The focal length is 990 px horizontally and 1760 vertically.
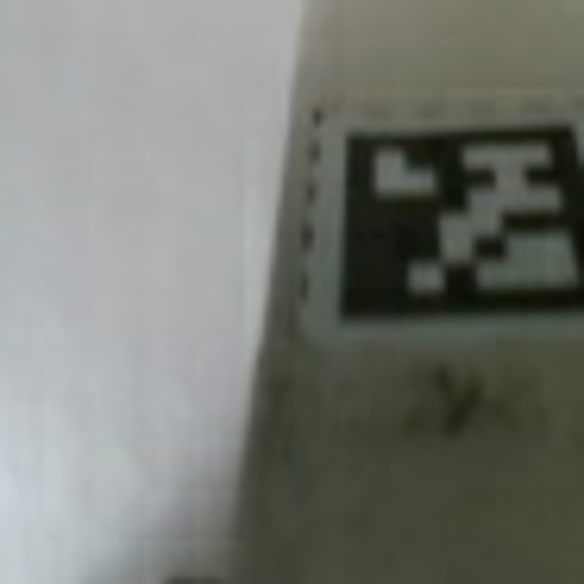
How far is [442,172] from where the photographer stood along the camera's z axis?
79mm

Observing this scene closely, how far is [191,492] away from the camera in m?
0.156

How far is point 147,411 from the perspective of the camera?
15.3 centimetres

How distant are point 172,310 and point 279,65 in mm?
27

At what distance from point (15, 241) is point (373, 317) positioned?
0.090m

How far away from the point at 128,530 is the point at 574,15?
0.295 feet

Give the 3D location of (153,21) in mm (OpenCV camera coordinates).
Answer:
(-19, -21, 138)

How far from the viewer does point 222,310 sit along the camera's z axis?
0.148 metres

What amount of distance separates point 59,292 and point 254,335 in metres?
0.028

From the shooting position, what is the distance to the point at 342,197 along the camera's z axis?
0.078 meters

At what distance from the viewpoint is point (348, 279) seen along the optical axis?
71 mm

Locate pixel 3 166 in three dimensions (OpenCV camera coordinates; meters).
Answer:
(-0.040, -0.010, 0.144)

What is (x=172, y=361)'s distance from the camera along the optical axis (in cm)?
15.1

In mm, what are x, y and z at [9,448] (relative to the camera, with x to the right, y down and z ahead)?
(-41, 13, 155)

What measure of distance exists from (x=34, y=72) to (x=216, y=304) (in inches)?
1.23

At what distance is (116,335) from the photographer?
0.150 m

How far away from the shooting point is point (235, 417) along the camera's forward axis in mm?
153
